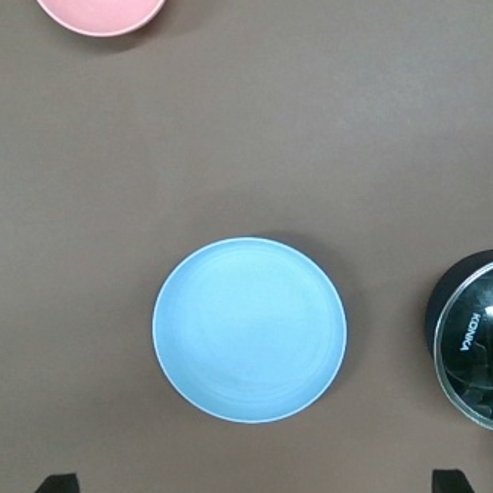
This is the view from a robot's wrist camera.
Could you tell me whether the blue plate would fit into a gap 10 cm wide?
no
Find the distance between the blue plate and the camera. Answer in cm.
63.5 cm
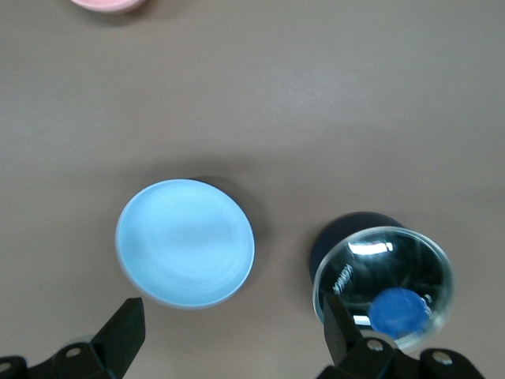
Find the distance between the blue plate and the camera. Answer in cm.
46.7 cm
